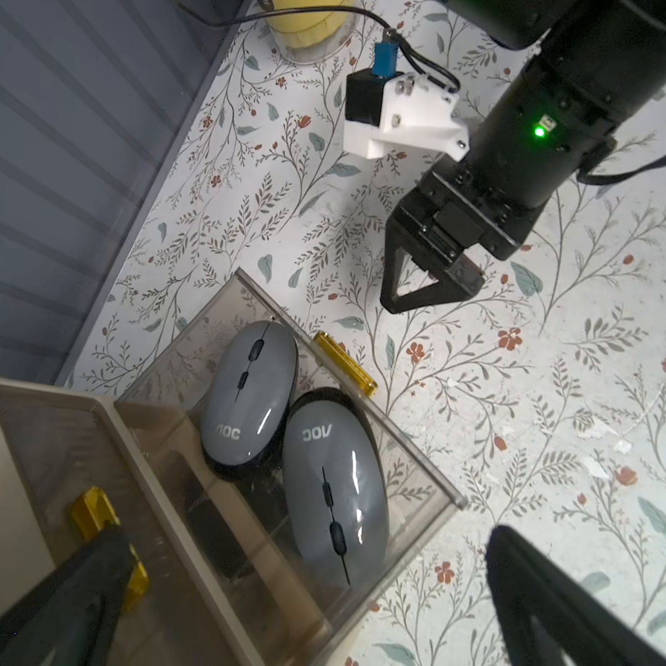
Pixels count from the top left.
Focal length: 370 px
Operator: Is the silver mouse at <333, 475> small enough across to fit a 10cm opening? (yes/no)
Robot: Yes.
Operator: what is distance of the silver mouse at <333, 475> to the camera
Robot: 21.6cm.
